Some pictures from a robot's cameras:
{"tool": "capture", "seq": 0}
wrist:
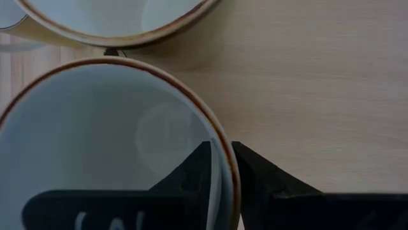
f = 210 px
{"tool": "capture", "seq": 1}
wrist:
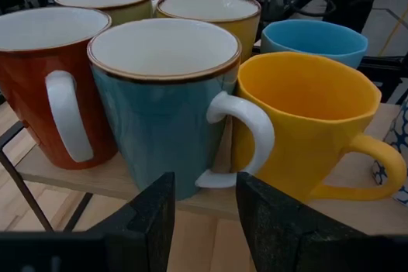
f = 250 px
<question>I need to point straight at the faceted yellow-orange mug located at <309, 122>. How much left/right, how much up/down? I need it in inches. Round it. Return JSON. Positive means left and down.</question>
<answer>{"left_in": -2, "down_in": -1}</answer>
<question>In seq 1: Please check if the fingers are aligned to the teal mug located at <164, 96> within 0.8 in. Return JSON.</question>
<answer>{"result": false}</answer>
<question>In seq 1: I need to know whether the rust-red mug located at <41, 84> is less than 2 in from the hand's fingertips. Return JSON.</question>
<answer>{"result": false}</answer>
